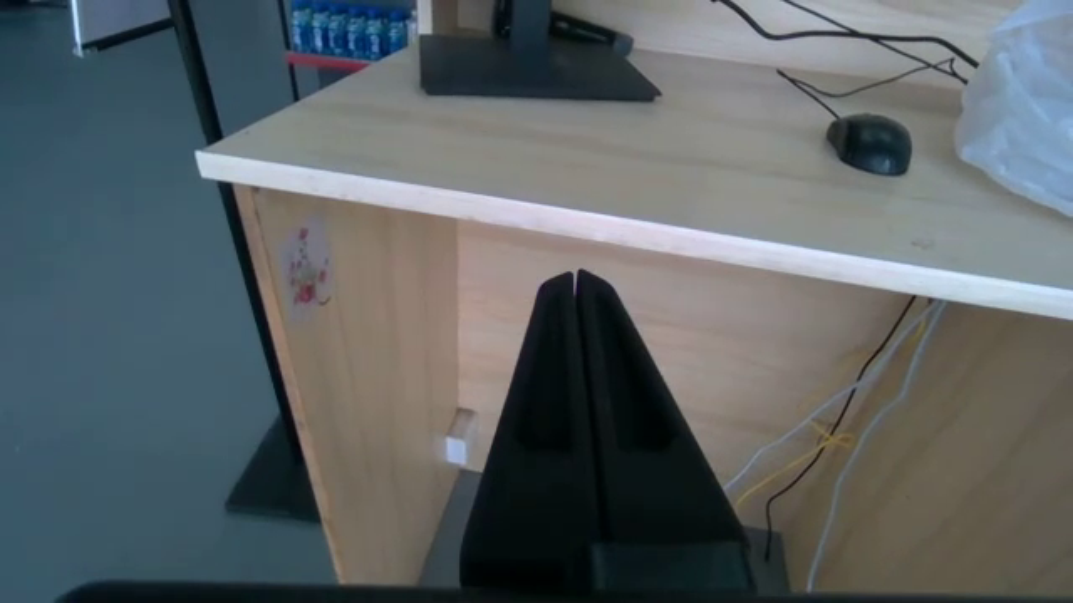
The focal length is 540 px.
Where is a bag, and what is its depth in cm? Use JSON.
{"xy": [1015, 124], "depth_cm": 40.6}
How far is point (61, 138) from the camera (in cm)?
210.2
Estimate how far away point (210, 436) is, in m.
1.26
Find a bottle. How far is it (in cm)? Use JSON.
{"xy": [356, 25], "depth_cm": 123.0}
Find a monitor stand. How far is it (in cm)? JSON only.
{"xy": [530, 66], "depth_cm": 53.2}
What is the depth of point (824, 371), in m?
0.93
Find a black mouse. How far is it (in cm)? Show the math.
Location: (869, 139)
Endpoints: (826, 134), (910, 151)
Span in the image = √((910 − 826)² + (151 − 134)²) = 86 px
Actual span ≈ 6.9 cm
Depth = focal length × actual span ÷ span in the image = 540 × 6.9 ÷ 86 = 43.3 cm
